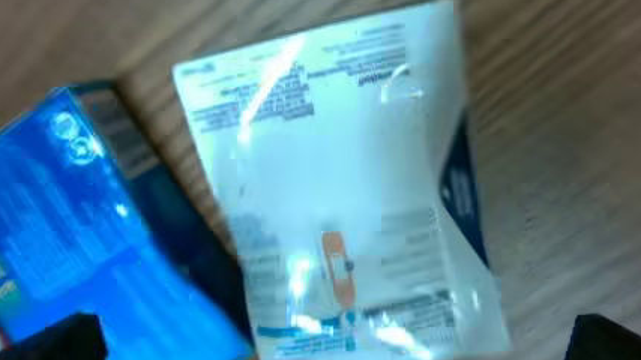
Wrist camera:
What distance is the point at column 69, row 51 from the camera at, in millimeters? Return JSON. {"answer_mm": 181}
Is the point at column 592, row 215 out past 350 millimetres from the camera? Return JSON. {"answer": false}
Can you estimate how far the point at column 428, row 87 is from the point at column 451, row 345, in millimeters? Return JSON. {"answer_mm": 82}
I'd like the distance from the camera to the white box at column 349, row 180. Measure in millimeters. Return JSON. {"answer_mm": 141}
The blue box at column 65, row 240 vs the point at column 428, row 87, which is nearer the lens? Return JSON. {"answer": "point at column 428, row 87"}
